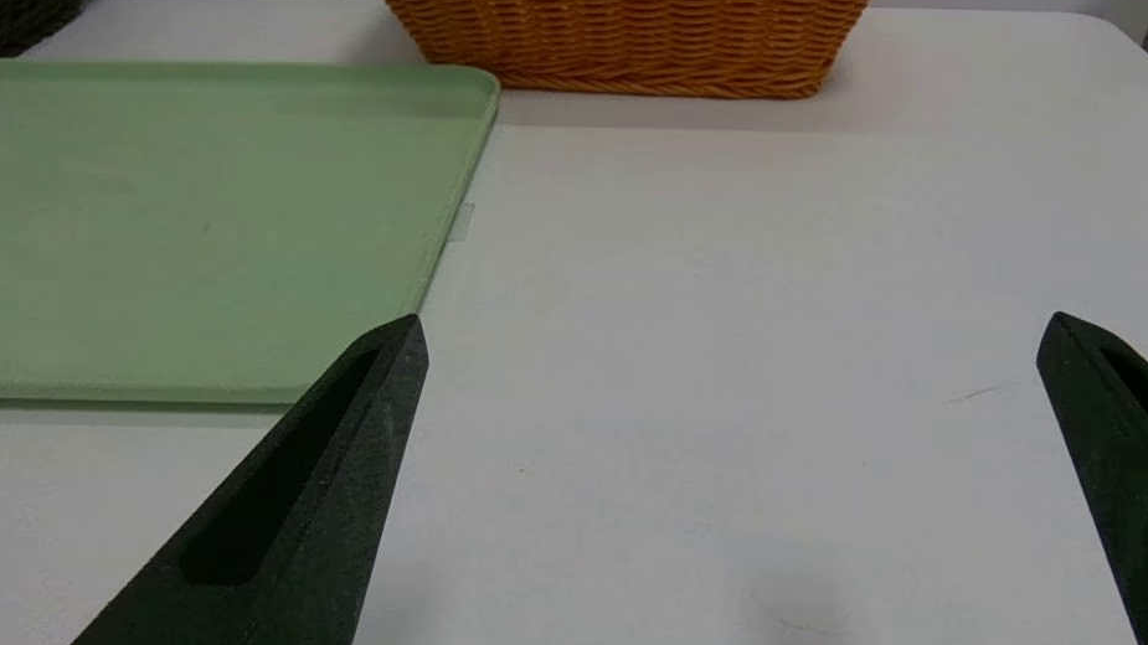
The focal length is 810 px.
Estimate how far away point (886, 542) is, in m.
0.230
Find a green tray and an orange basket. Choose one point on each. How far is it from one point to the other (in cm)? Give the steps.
Green tray: at (149, 225), depth: about 34.4 cm
Orange basket: at (569, 5), depth: about 41.1 cm
Gap across the image: about 21.3 cm
Depth gap = 41.1 - 34.4 = 6.7 cm
Straight-line distance = sqrt(gap across the image^2 + depth gap^2) = sqrt(21.3^2 + 6.7^2) = 22.3 cm
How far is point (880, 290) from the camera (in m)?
0.322
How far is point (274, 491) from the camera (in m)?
0.085
